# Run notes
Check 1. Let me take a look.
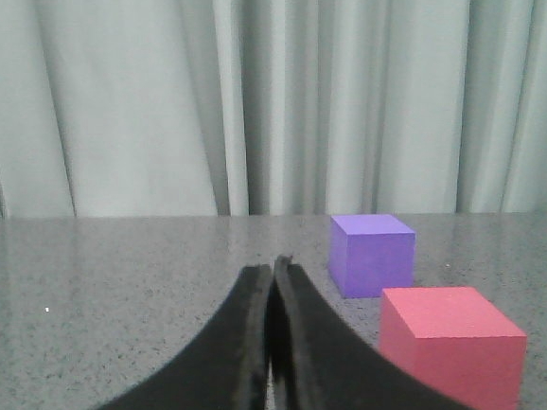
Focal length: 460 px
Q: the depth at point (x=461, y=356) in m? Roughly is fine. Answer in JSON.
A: {"value_m": 0.25}
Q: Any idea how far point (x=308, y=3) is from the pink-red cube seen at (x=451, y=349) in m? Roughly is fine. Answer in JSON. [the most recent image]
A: {"value_m": 0.52}
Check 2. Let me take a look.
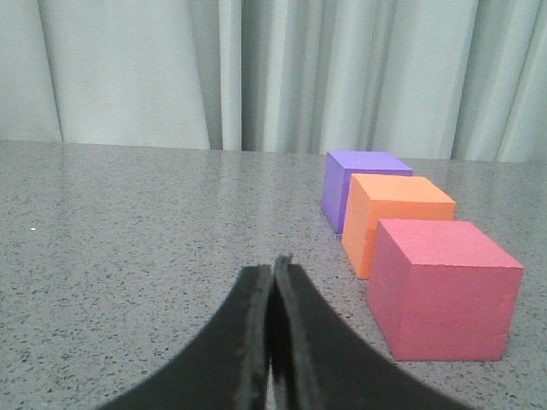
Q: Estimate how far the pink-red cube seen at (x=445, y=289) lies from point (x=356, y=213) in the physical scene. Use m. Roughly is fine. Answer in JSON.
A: {"value_m": 0.12}
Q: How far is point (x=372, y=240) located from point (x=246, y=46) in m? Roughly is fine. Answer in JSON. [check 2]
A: {"value_m": 0.40}
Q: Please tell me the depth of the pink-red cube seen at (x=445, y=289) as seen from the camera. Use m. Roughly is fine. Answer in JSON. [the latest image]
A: {"value_m": 0.24}
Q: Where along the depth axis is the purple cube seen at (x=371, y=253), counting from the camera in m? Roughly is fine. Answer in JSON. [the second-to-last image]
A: {"value_m": 0.40}
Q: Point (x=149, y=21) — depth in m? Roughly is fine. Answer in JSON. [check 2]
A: {"value_m": 0.58}
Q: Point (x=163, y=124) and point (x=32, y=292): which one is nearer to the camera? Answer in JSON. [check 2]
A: {"value": "point (x=32, y=292)"}
